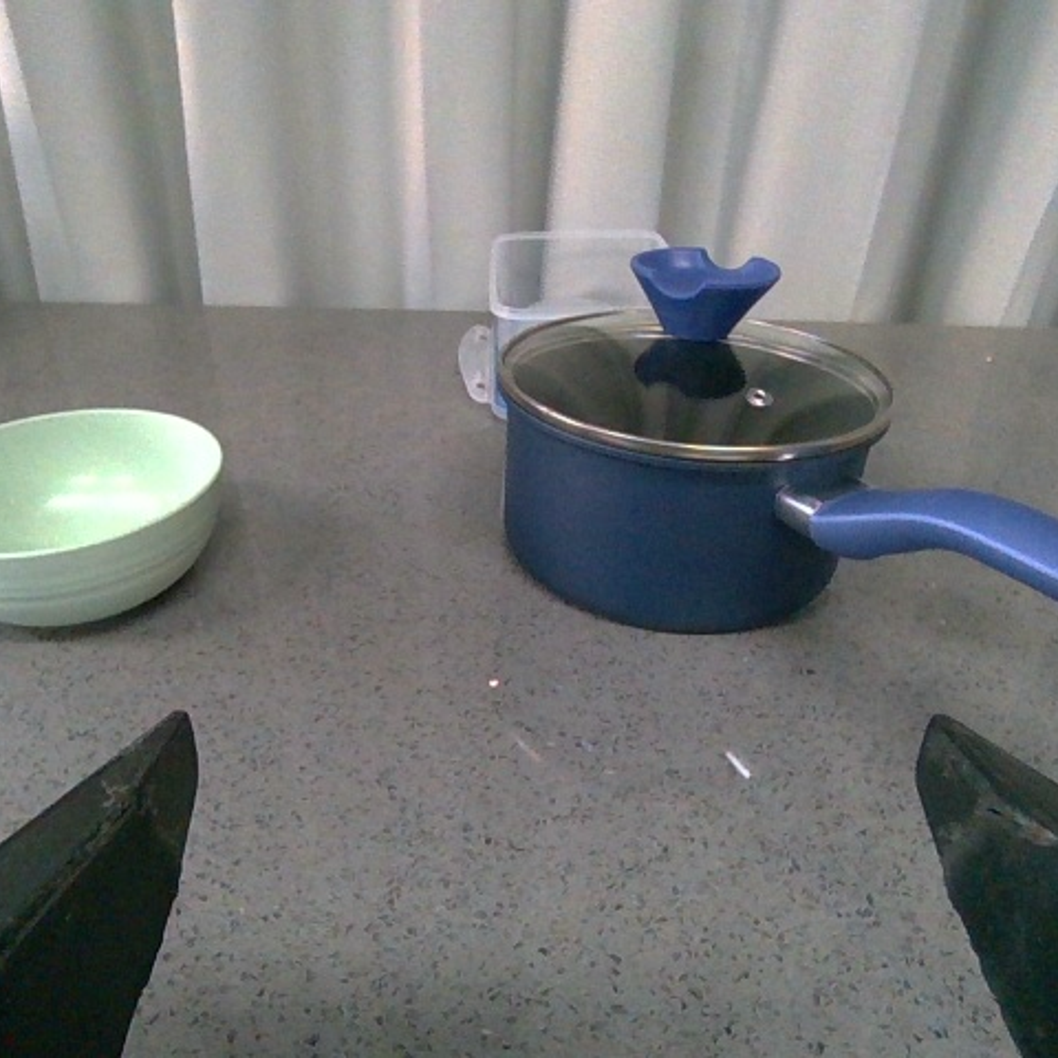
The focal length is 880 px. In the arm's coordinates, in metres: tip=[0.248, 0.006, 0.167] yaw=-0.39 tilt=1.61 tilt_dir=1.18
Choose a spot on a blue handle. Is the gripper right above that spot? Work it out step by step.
Blue handle: pixel (995, 549)
Going straight down, the gripper lands: below the picture
Offset right in the picture: about 0.149 m
Offset up in the picture: about 0.153 m
Picture right, in the arm's axes = (cos(yaw), sin(yaw)) = (cos(-0.39), sin(-0.39)) = (0.925, -0.380)
Picture up, in the arm's axes = (-sin(yaw), cos(yaw)) = (0.380, 0.925)
Move = offset right * picture right + offset up * picture up = 0.149 * (0.925, -0.380) + 0.153 * (0.380, 0.925) = (0.196, 0.085) m
Target = tip + move = (0.248, 0.006) + (0.196, 0.085) = (0.444, 0.091) m
Distance to move = sqrt(0.196^2 + 0.085^2) = 0.214 m
Lined up (within 0.02 m)? 0.214 >= 0.02, so no
